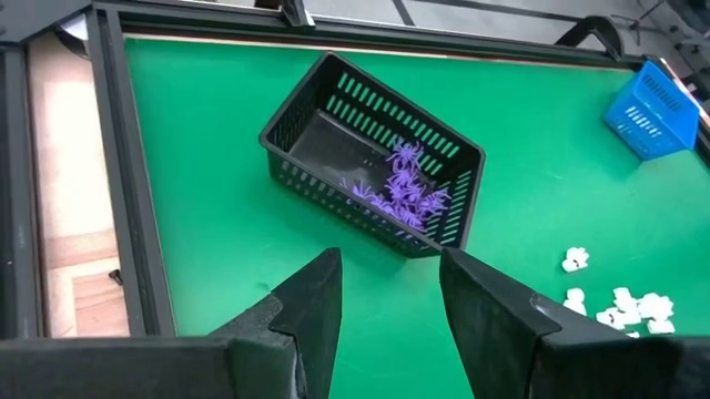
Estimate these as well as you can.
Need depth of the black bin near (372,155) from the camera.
12.3 in
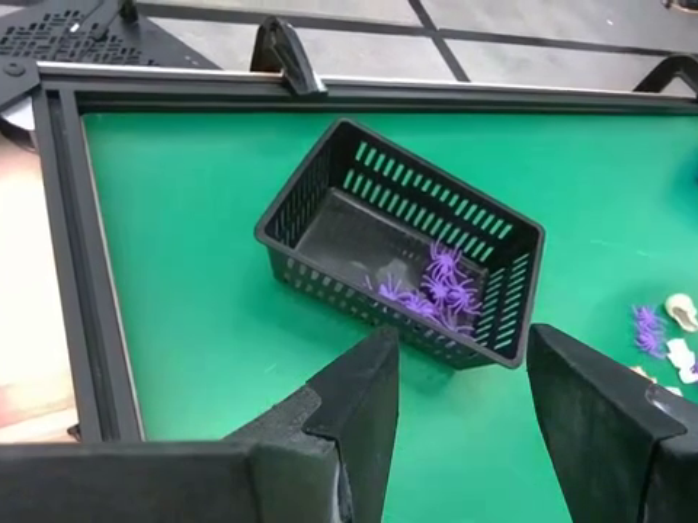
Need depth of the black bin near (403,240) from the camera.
12.8 in
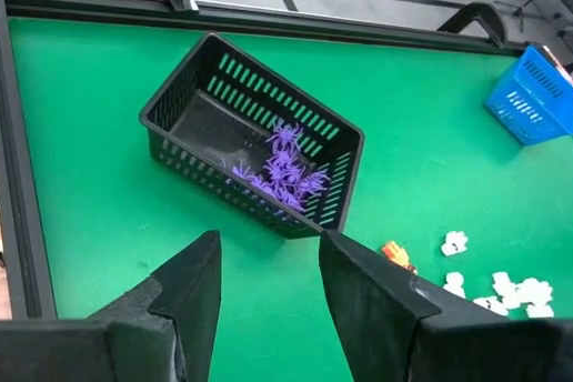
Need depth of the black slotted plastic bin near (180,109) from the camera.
11.3 in
